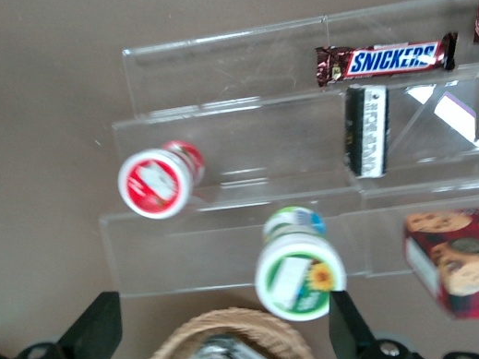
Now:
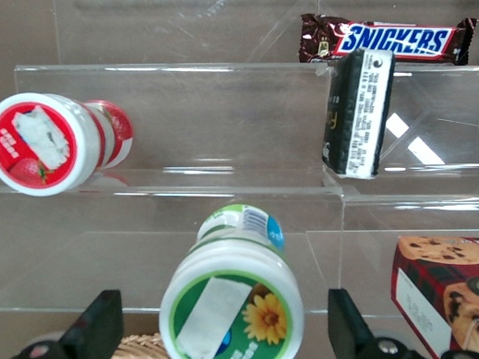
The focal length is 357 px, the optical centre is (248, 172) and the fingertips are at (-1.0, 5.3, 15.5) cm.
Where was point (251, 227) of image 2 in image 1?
[302, 223]
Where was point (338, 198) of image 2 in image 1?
[359, 194]
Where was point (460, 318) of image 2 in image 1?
[440, 266]
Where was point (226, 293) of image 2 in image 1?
[294, 265]
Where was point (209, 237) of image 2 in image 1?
[277, 233]
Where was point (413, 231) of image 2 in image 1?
[418, 206]
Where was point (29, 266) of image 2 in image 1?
[152, 263]
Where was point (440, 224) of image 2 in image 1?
[439, 200]
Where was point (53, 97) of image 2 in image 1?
[159, 153]
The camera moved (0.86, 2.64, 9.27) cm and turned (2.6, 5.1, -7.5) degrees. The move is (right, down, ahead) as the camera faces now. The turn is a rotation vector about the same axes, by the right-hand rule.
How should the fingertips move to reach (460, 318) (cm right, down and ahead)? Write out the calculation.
Match in image 1: (440, 266)
Lens distortion: small
With the camera's turn undone = (440, 266) rotated by (-2.6, -5.1, 7.5) degrees = (389, 301)
Disparity in x = 389 − 460 = -71 px
Pixels from centre = 389 − 248 = 141 px
Depth = (focal length × move right − pixels from centre × move ahead) / disparity = (357 × 0.86 − 141 × 9.27) / (-71) = (307.02 − 1307.07) / (-71) = -1000.05 / (-71) = 14.1 cm
Right of the camera ≈ 8.5 cm
Down from the camera ≈ 5.9 cm
Offset = (right, down, depth) − fingertips = (8.5, 5.9, 14.1) − (-1.0, 5.3, 15.5) = (9.5, 0.6, -1.4) cm
Between the fingers? no
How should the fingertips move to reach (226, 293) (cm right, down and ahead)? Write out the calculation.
Match in image 1: (294, 265)
Lens distortion: small
With the camera's turn undone = (294, 265) rotated by (-2.6, -5.1, 7.5) degrees = (249, 285)
Disparity in x = 249 − 226 = 23 px
Pixels from centre = 249 − 248 = 1 px
Depth = (focal length × move right − pixels from centre × move ahead) / disparity = (357 × 0.86 − 1 × 9.27) / 23 = (307.02 − 9.27) / 23 = 297.75 / 23 = 12.9 cm
Right of the camera = (x − centre x) × depth / focal length = (226 − 248) × 12.9 / 357 = -0.8 cm
Down from the camera = (y − centre y) × depth / focal length = (293 − 172) × 12.9 / 357 = 4.4 cm
Offset = (right, down, depth) − fingertips = (-0.8, 4.4, 12.9) − (-1.0, 5.3, 15.5) = (0.2, -0.9, -2.6) cm
Between the fingers? maybe
